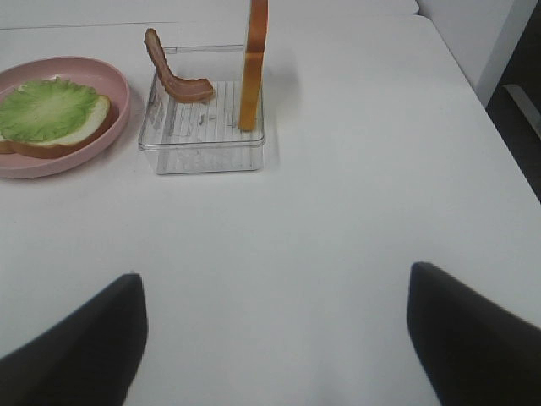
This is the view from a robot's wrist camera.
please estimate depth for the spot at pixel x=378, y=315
About 363 millimeters from the camera.
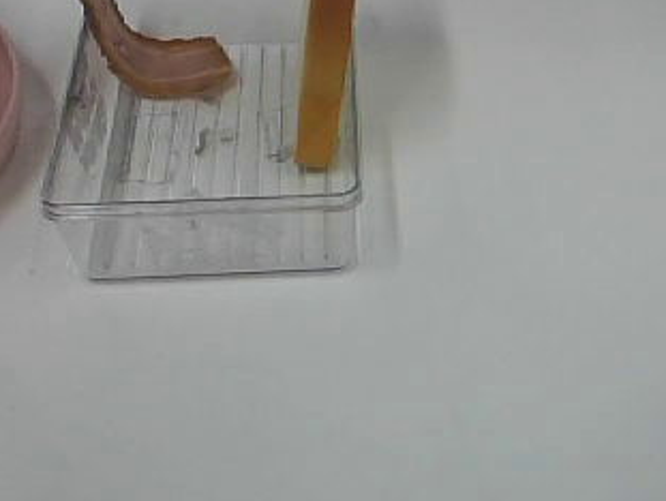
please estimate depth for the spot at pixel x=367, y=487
About 398 millimeters from the camera.
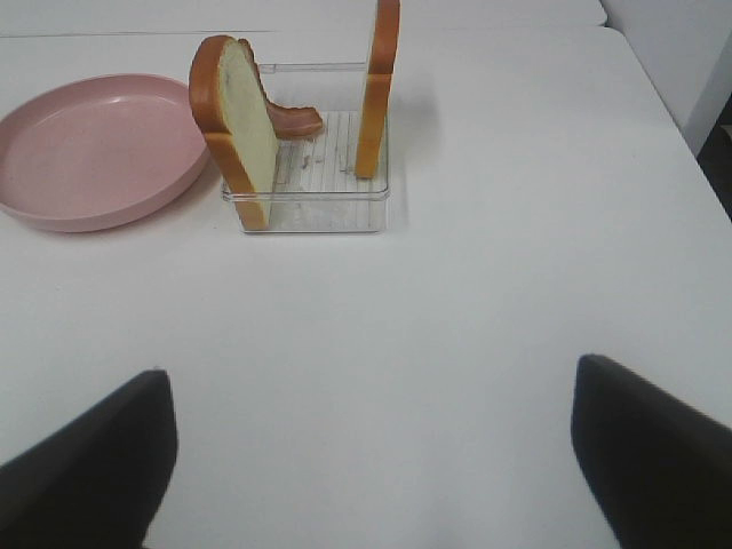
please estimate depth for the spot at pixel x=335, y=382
About 387 millimeters from the camera.
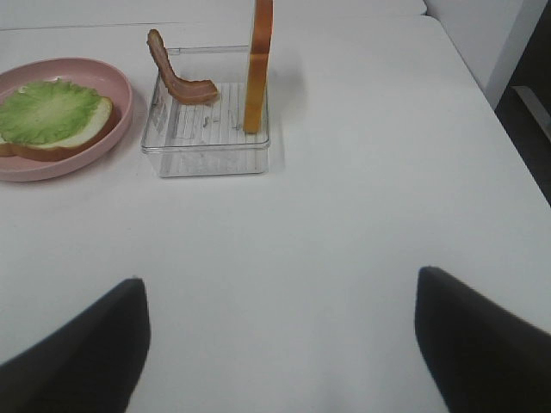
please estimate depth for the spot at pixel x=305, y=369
About 338 millimeters from the camera.
